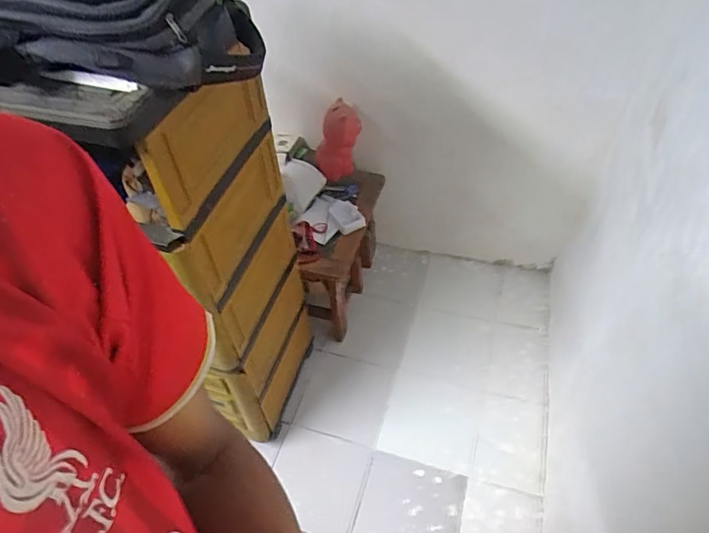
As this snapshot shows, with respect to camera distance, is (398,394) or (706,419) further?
(398,394)

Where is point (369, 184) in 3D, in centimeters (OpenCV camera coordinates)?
(5.7, -30.3, 181.3)

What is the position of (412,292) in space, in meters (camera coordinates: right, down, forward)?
(0.241, 0.109, 2.031)

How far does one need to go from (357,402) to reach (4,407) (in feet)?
5.216

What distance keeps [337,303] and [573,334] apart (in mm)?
890

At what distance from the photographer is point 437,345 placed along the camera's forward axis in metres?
1.878

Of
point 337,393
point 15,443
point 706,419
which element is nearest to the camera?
point 15,443

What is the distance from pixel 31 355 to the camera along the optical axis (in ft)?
0.611

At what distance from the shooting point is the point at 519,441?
5.161 ft

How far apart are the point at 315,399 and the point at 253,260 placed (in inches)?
28.92

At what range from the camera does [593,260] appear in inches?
76.58

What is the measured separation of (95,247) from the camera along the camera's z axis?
215 millimetres

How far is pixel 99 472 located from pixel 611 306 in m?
1.947

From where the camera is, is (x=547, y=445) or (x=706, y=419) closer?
(x=706, y=419)

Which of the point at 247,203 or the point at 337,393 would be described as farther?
the point at 337,393

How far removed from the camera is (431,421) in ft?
5.425

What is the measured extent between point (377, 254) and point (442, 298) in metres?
0.333

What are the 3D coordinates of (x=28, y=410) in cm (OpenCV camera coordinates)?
(-12.6, 5.6, 18.4)

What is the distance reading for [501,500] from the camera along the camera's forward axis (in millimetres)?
1442

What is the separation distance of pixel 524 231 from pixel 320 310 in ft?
3.022

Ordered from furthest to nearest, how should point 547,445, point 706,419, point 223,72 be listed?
point 547,445, point 706,419, point 223,72

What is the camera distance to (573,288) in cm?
196.8

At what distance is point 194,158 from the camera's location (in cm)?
83.3
